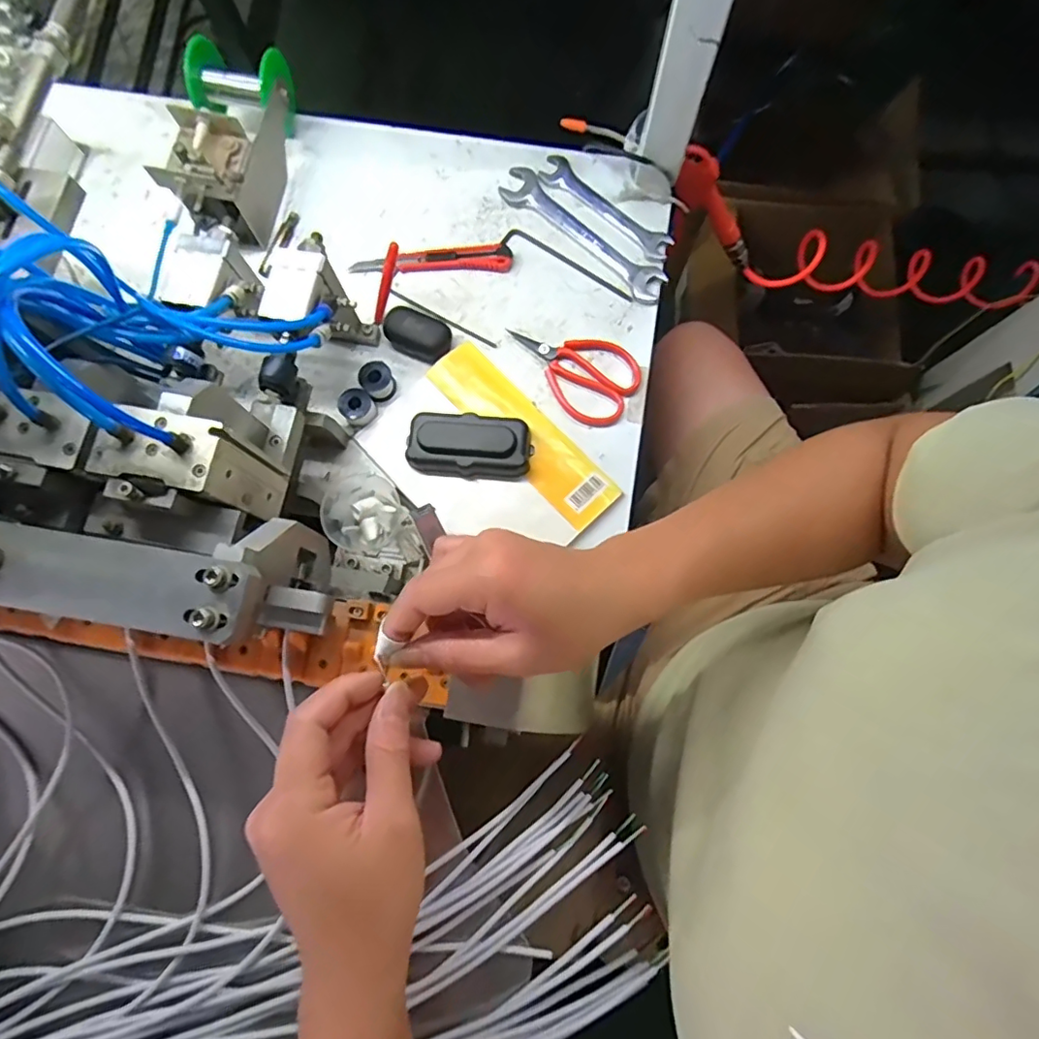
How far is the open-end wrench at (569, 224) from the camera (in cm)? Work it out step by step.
Edge pixels: (509, 173), (661, 288)
Actual size parallel to the image plane ≈ 18.8 cm
Apparent size = √((661 − 509)² + (288 − 173)²) = 191 px
Focal length ≈ 560 px
Depth = focal length × actual size ÷ apparent size = 560 × 18.8 ÷ 191 = 55.1 cm
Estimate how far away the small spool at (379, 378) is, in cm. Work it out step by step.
Edge pixels: (377, 360), (377, 402)
Actual size parallel to the image plane ≈ 3.9 cm
Apparent size = 402 − 360 = 42 px
Depth = focal length × actual size ÷ apparent size = 560 × 3.9 ÷ 42 = 52.0 cm
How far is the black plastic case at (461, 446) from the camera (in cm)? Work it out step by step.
Edge pixels: (406, 440), (530, 453)
Actual size parallel to the image plane ≈ 11.0 cm
Apparent size = √((530 − 406)² + (453 − 440)²) = 125 px
Depth = focal length × actual size ÷ apparent size = 560 × 11.0 ÷ 125 = 49.3 cm
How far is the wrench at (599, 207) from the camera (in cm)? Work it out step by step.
Edge pixels: (546, 159), (668, 248)
Actual size parallel to the image plane ≈ 15.1 cm
Apparent size = √((668 − 546)² + (248 − 159)²) = 151 px
Depth = focal length × actual size ÷ apparent size = 560 × 15.1 ÷ 151 = 56.0 cm
